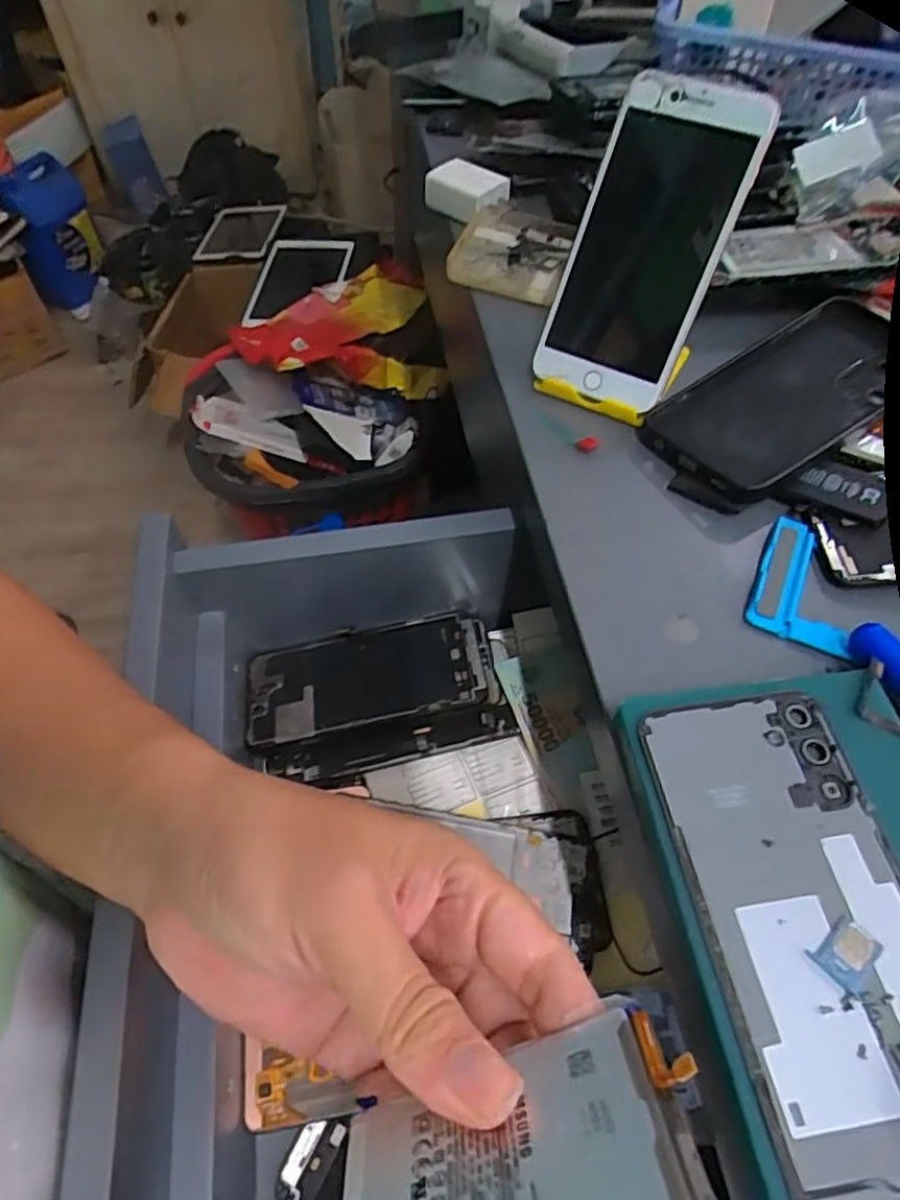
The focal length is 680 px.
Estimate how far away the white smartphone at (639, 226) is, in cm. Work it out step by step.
Opposite edges: (714, 80), (590, 411)
Real size parallel to the image plane ≈ 18.5 cm
Size in pixels = √((714 − 590)² + (411 − 80)²) = 353 px
Depth = focal length × real size ÷ size in pixels = 680 × 18.5 ÷ 353 = 35.6 cm
